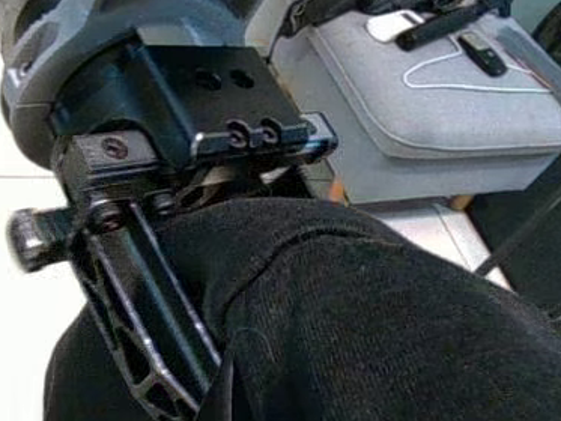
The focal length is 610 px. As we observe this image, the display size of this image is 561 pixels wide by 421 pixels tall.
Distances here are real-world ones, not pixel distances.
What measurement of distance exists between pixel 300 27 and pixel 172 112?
0.99 metres

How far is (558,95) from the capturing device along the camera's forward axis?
1.11 m

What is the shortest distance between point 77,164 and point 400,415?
0.08m

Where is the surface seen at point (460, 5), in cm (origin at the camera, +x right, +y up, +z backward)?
(33.3, 37.9, -116.3)

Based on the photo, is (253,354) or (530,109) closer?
(253,354)

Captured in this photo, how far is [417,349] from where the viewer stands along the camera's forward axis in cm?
7.6

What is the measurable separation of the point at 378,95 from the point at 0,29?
829mm

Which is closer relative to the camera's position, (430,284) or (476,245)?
(430,284)

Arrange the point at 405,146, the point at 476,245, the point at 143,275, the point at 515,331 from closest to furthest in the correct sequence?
the point at 515,331, the point at 143,275, the point at 405,146, the point at 476,245

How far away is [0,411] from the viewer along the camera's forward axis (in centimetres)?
78.8

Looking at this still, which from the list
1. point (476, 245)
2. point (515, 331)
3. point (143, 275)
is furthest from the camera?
point (476, 245)

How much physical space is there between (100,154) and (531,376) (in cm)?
8.7

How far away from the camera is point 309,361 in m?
0.08

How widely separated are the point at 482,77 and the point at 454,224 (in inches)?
14.77

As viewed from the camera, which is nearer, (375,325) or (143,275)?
(375,325)

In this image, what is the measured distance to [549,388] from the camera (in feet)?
0.22

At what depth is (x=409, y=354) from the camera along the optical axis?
0.249 feet

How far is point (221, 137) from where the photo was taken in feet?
0.41

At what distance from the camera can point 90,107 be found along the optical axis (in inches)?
5.42

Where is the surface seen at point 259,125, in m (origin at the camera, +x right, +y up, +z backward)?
(-0.005, 0.018, -0.134)

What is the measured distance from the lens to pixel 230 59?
0.14 m

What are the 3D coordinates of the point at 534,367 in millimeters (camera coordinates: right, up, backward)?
(29, -18, -70)

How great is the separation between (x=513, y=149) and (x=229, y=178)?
99.9 centimetres
